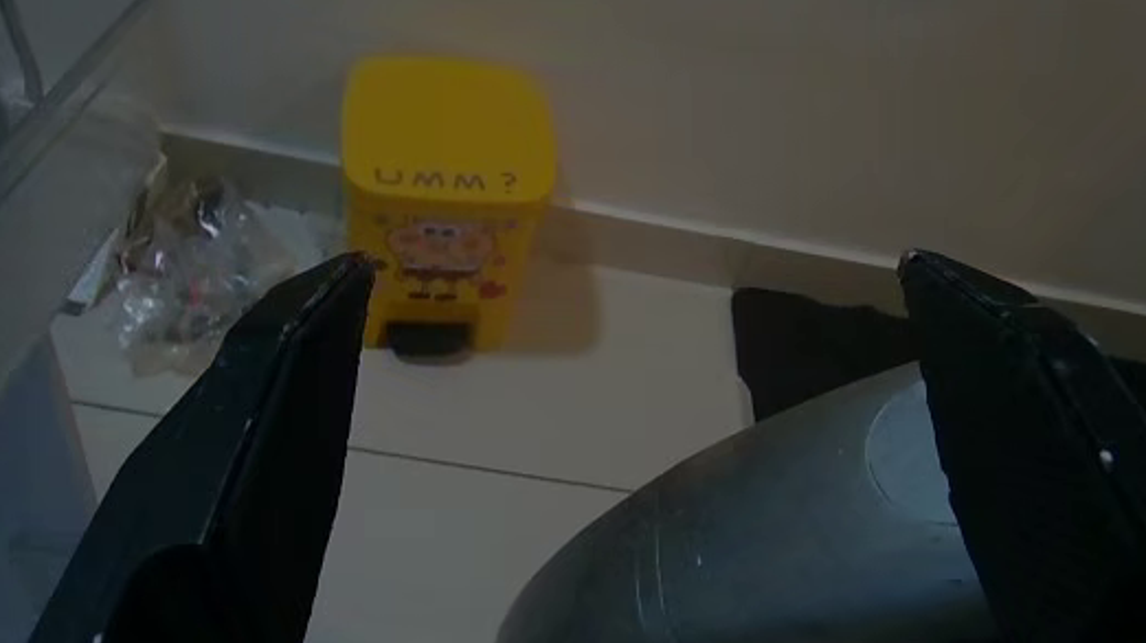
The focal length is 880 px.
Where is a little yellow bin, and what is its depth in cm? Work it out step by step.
Pixel: (446, 137)
Opposite edges: (447, 60), (447, 352)
Apparent size = 352 − 60 = 292 px
Actual size ≈ 34.0 cm
Distance = focal length × actual size ÷ apparent size = 880 × 34.0 ÷ 292 = 102.5 cm
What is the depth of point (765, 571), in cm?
30.4
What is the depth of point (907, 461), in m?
0.284
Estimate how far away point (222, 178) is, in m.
1.112
